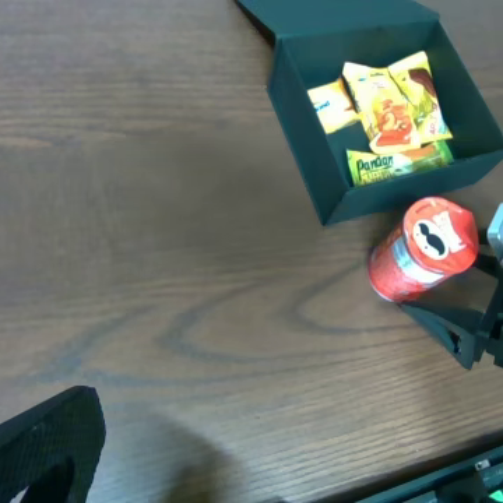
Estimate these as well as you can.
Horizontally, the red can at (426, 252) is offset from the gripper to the right.
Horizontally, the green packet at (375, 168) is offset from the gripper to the right.
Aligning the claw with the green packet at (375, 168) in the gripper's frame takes 0.071 m right and 0.062 m down.
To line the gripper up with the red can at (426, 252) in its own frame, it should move 0.099 m right and 0.096 m down.
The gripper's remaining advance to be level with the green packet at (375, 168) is 0.406 m.
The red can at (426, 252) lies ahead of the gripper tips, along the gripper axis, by 0.271 m.
